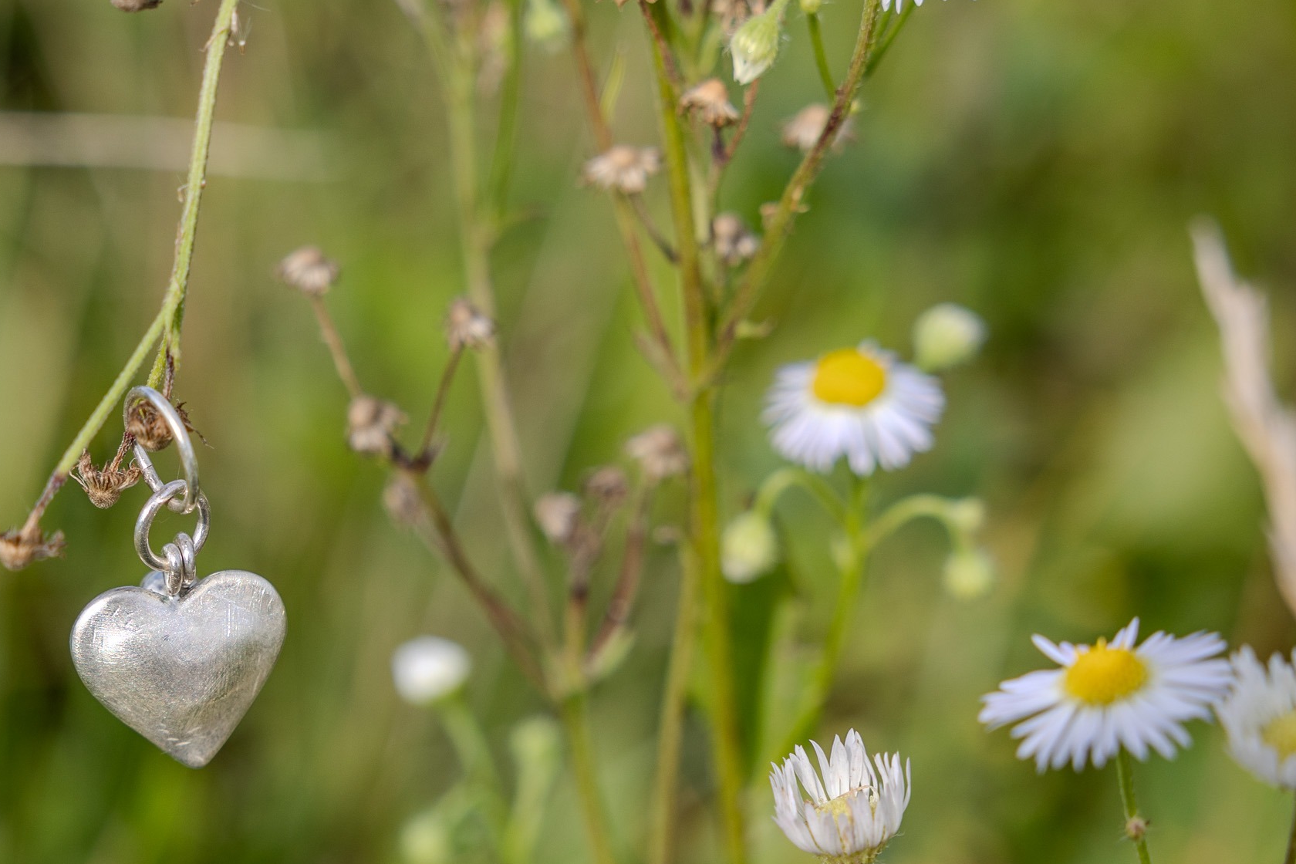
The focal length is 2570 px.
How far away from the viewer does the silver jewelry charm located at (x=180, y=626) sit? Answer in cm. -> 18.4 cm.
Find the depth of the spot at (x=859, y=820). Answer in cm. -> 16.8 cm.
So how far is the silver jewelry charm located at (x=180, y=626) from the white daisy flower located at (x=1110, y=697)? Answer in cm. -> 6.8 cm.
